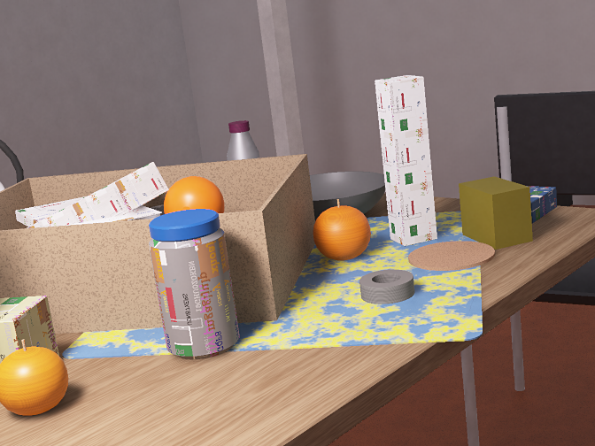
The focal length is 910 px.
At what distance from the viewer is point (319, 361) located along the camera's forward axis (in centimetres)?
84.5

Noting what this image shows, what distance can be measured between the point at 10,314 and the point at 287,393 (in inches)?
10.90

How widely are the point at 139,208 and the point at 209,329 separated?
0.296 m

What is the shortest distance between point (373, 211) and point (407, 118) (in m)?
0.260

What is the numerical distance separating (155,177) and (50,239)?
6.93 inches

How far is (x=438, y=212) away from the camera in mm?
1301

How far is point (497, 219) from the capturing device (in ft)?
3.585

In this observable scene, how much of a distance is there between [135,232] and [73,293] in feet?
0.336

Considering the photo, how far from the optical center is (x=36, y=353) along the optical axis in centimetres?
80.0

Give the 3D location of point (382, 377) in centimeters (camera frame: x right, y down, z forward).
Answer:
(7.5, 13.6, 79.6)

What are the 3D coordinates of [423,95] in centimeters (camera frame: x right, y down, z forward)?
(15.8, -16.0, 112.7)

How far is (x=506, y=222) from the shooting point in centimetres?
109.8

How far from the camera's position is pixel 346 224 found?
43.34 inches

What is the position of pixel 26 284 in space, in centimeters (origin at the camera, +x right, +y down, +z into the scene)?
(-29.4, 6.7, 99.5)

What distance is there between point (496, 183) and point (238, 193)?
1.137 feet

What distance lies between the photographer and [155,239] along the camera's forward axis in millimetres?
862

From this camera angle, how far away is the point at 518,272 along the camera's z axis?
3.333 ft

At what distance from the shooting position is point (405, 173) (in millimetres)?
1140
